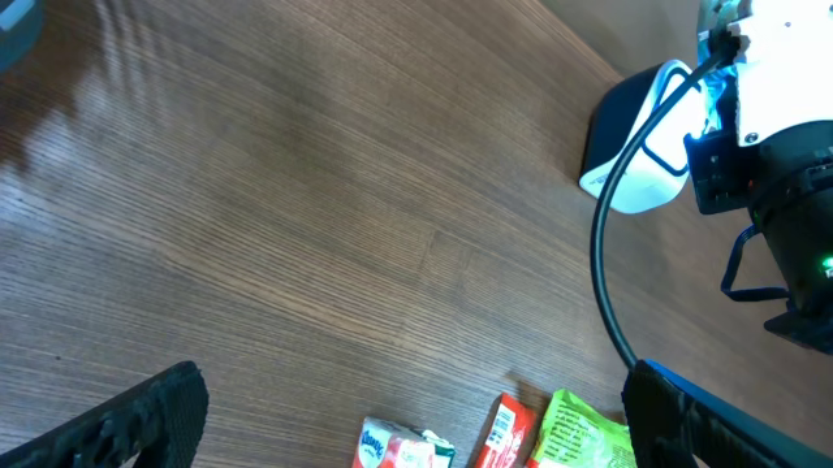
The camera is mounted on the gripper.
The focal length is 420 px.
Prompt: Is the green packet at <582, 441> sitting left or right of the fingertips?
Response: The green packet at <582, 441>? right.

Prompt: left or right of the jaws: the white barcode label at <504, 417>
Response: I'd say right.

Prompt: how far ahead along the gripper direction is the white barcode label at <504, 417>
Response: 16.6 centimeters in the pointing direction.

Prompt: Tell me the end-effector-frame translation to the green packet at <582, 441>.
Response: Move the gripper 13.5 centimeters right, 23.0 centimeters down and 16.3 centimeters forward.

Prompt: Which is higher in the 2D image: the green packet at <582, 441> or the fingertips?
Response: The fingertips are higher in the 2D image.

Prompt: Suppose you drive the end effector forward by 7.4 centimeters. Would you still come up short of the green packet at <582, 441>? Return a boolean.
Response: true

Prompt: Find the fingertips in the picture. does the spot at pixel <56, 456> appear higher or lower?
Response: In the picture, the spot at pixel <56, 456> appears lower than the fingertips.

